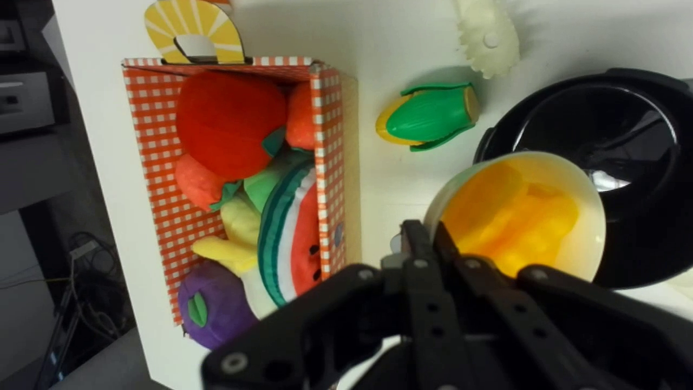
For the corn seen at (x=430, y=116) and the white bowl seen at (x=589, y=244), whose distance to the camera is larger?

The corn, I'd say.

For point (x=65, y=308) and point (x=330, y=241), whose distance to the camera is larger?

Point (x=65, y=308), I'd say.

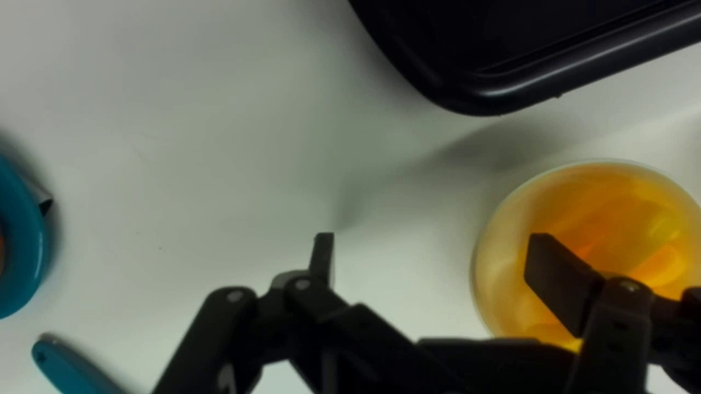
For the teal handle seen at (x=70, y=366) and the bowl seen at (x=495, y=267), whose distance to the camera is larger?

The teal handle, I'd say.

For the table seen at (x=191, y=191) and the black tray seen at (x=520, y=50), whose distance to the camera is larger?

The table, I'd say.

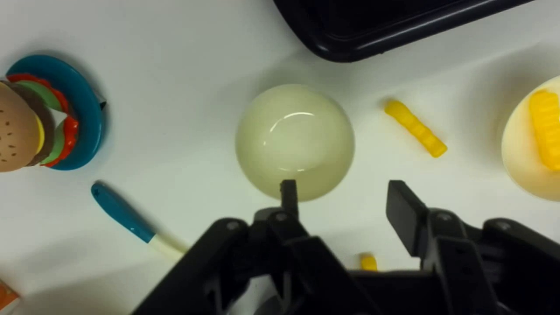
For the cream bowl seen at (x=523, y=152) and the blue-handled knife seen at (x=122, y=211), whose distance to the camera is larger?

The blue-handled knife, I'd say.

For point (x=97, y=131) and the loose yellow stick seen at (x=415, y=128), whose distance to the camera is larger?

Point (x=97, y=131), I'd say.

